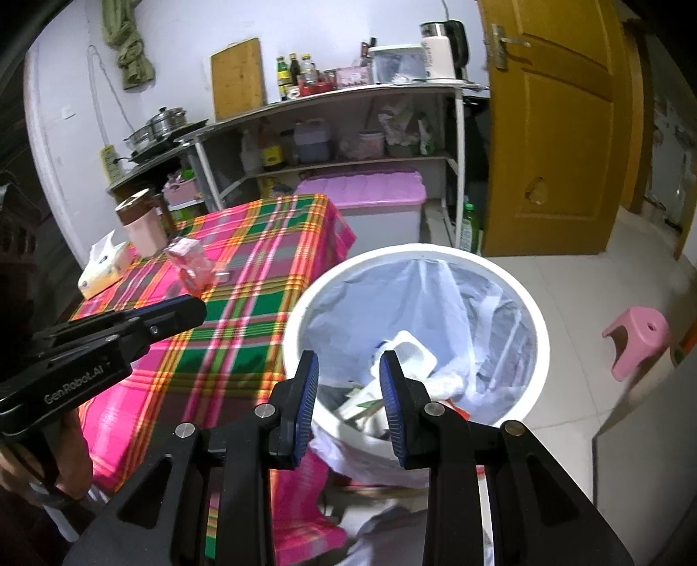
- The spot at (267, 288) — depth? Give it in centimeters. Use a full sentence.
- By my estimate, the spot at (267, 288) is 31.2 centimeters from the camera.
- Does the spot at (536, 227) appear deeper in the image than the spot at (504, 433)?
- Yes.
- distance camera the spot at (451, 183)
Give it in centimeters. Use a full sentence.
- The spot at (451, 183) lies at roughly 114.9 centimeters from the camera.
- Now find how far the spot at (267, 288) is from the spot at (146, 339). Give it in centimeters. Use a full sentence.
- The segment joining the spot at (146, 339) and the spot at (267, 288) has a length of 21.4 centimeters.
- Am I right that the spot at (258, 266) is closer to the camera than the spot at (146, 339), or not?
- No.
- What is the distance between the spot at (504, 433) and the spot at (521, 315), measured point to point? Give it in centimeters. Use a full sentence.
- From the spot at (504, 433) to the spot at (521, 315) it is 21.0 centimeters.
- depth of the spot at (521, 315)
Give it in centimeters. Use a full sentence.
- The camera is separated from the spot at (521, 315) by 22.8 centimeters.
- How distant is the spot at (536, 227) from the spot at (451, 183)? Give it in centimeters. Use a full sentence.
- Measured in 3D, the distance from the spot at (451, 183) to the spot at (536, 227) is 46.1 centimeters.
